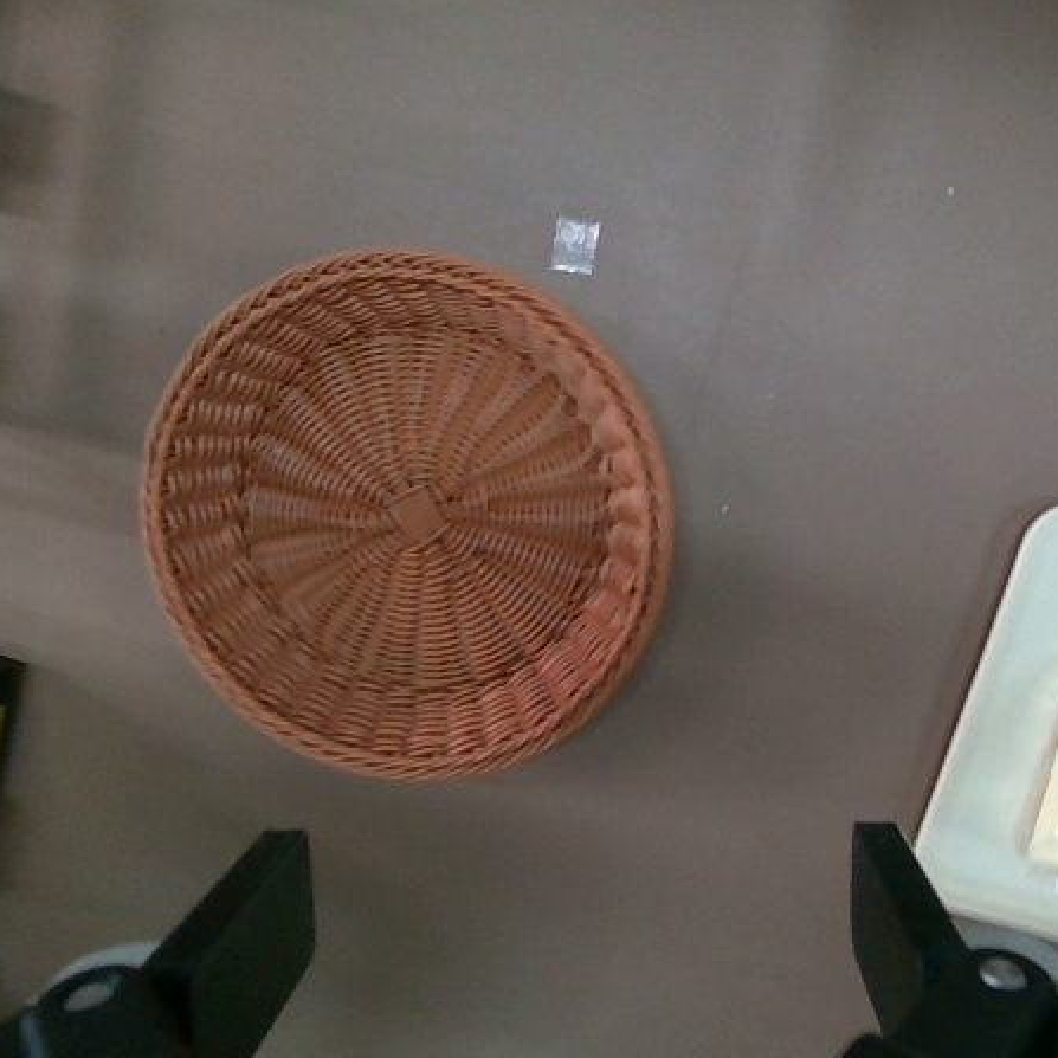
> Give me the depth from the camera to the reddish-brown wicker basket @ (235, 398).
Around 20.4 inches.
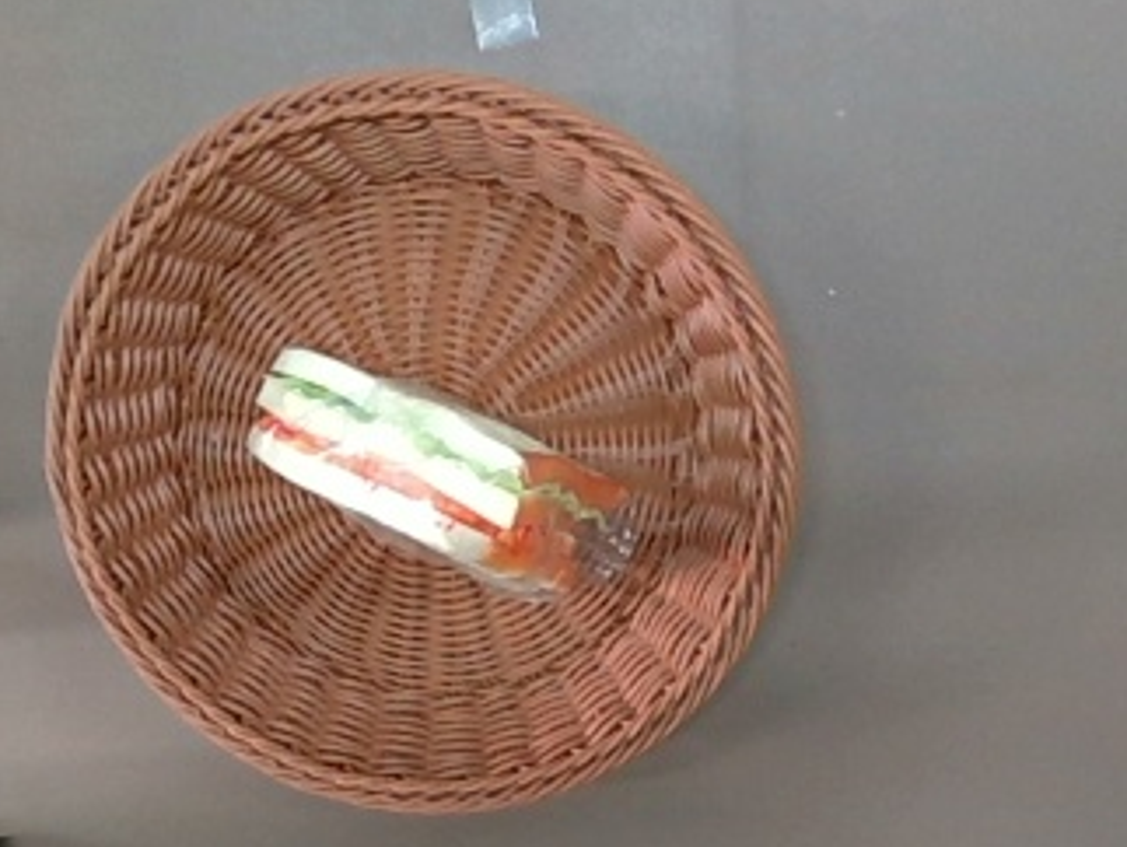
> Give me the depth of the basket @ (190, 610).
Around 22.6 inches.
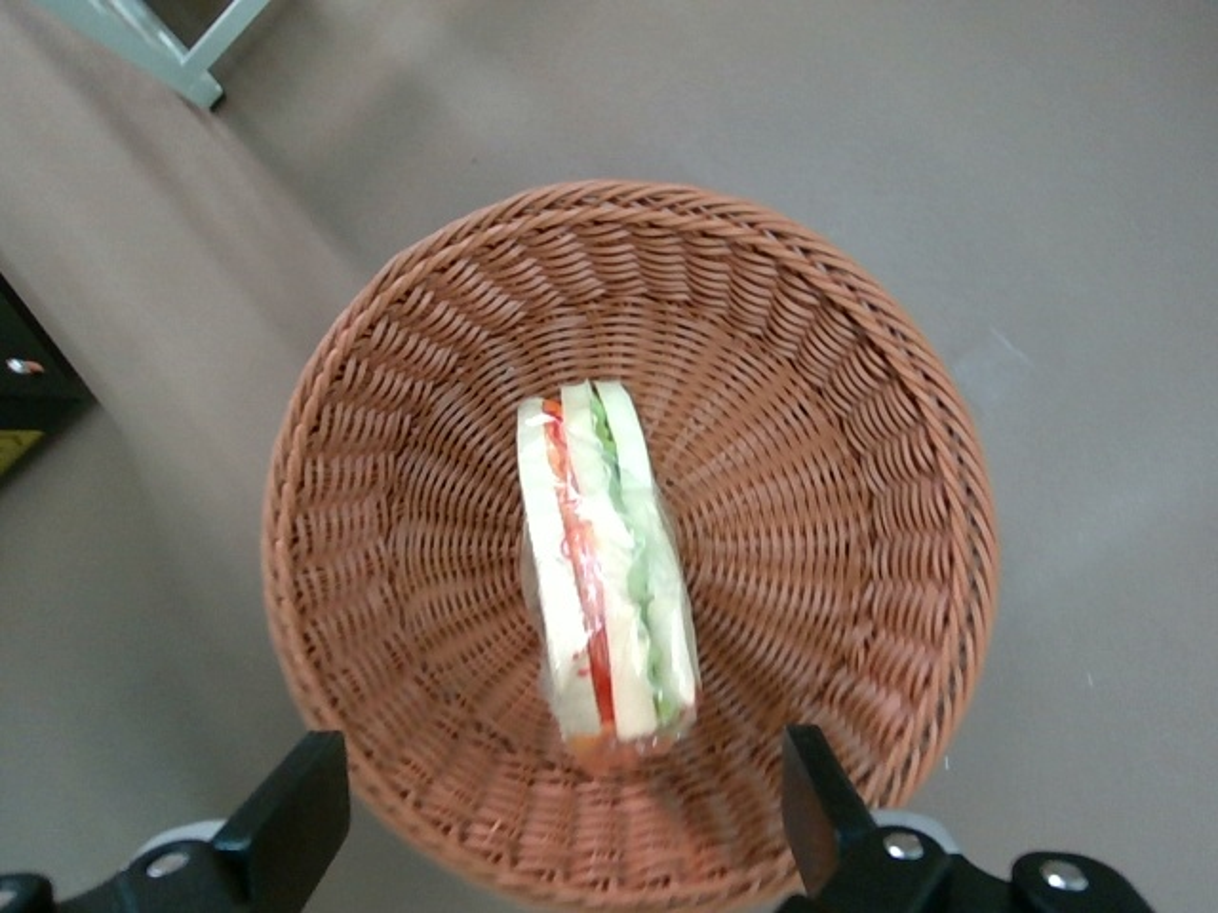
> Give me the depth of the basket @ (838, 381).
Around 12.1 inches.
